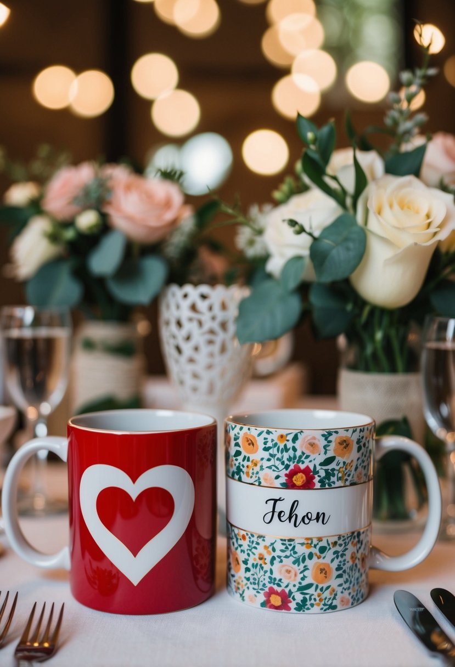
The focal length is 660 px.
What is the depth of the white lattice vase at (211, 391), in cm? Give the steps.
Opposite edges: (206, 285), (223, 512)
True size ≈ 26.9 cm
Size in the image = √((223 - 206)² + (512 - 285)²) = 228 px
Distance from the camera = focal length × true size / size in the image = 660 × 26.9 / 228 = 77.9 cm
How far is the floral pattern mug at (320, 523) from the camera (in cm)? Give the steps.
Opposite edges: (226, 510), (441, 510)
True size ≈ 15.5 cm
Size in the image = 441 - 226 = 215 px
Distance from the camera = focal length × true size / size in the image = 660 × 15.5 / 215 = 47.6 cm
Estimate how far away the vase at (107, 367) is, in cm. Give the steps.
Opposite edges: (105, 321), (105, 410)
True size ≈ 13.1 cm
Size in the image = 410 - 321 = 89 px
Distance from the camera = focal length × true size / size in the image = 660 × 13.1 / 89 = 97.1 cm
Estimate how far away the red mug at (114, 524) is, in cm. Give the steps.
Opposite edges: (2, 512), (215, 512)
True size ≈ 15.2 cm
Size in the image = 215 - 2 = 213 px
Distance from the camera = focal length × true size / size in the image = 660 × 15.2 / 213 = 47.1 cm
